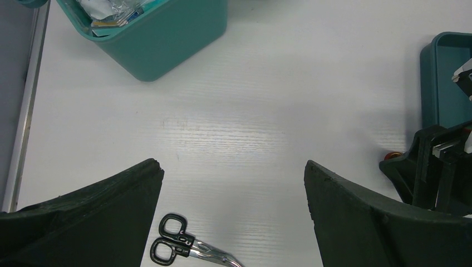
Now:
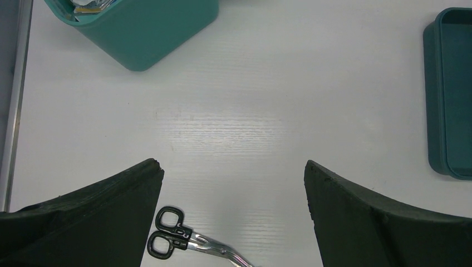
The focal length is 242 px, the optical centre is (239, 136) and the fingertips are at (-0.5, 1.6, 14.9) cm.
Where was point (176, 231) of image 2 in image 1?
[179, 238]
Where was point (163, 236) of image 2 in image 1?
[166, 242]
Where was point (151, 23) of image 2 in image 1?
[163, 38]
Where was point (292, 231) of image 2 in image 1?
[291, 240]
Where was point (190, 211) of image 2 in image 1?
[192, 219]
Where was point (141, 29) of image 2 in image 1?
[154, 44]
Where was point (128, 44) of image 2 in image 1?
[140, 57]
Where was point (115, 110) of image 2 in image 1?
[123, 119]
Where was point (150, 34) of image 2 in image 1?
[162, 48]
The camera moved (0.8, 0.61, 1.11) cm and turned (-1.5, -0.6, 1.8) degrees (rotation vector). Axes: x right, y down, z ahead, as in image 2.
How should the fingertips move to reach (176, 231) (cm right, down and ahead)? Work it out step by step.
Same point in image 1: (179, 238)
Lens distortion: small
Without the rotation = (179, 238) rotated by (1.5, 0.6, -1.8) degrees = (185, 232)
Shift in x = 185 - 176 = 9 px, too small to triangulate
Estimated depth: about 29.1 cm
Right of the camera = (x - centre x) * depth / focal length = (176 - 239) * 29.1 / 242 = -7.6 cm
Down from the camera = (y - centre y) * depth / focal length = (231 - 136) * 29.1 / 242 = 11.4 cm
From the fingertips = (right, down, depth) - fingertips = (-7.6, 11.4, 29.1) - (-0.5, 1.6, 14.9) = (-7.1, 9.8, 14.2) cm
Between the fingers? no
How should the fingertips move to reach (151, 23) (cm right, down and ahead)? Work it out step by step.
Same point in image 1: (163, 38)
Lens distortion: small
Without the rotation = (163, 38) rotated by (1.5, 0.6, -1.8) degrees = (162, 33)
Shift in x = 162 - 151 = 11 px
Pixels from centre = 162 - 239 = -77 px
Depth = (focal length * move right - pixels from centre * move ahead) / shift = (242 * 0.8 - (-77) * 1.11) / 11 = (193.6 - (-85.47)) / 11 = 279.07 / 11 = 25.4 cm
Right of the camera: about -9.4 cm
Down from the camera: about -12.0 cm
From the fingertips = (right, down, depth) - fingertips = (-9.4, -12.0, 25.4) - (-0.5, 1.6, 14.9) = (-8.9, -13.6, 10.5) cm
Between the fingers? no
